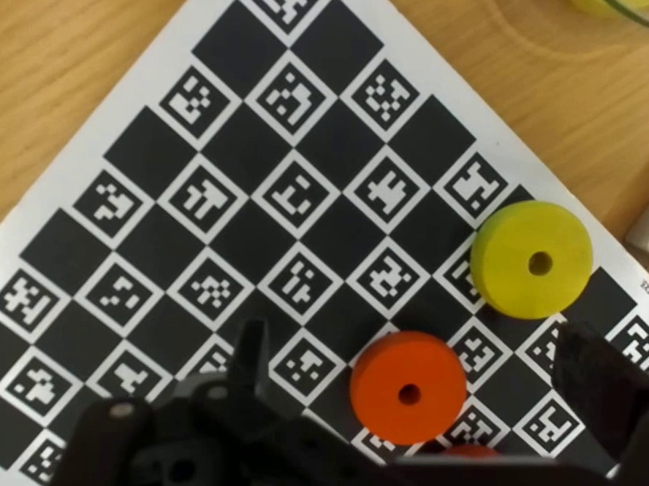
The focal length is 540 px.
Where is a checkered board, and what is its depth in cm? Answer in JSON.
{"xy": [285, 172], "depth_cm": 16.2}
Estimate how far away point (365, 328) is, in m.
0.174
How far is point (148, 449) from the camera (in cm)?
10.5
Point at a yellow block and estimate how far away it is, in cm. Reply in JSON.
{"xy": [532, 249], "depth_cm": 16.2}
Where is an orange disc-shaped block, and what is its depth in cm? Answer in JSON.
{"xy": [408, 374], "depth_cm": 16.7}
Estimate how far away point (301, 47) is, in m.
0.155
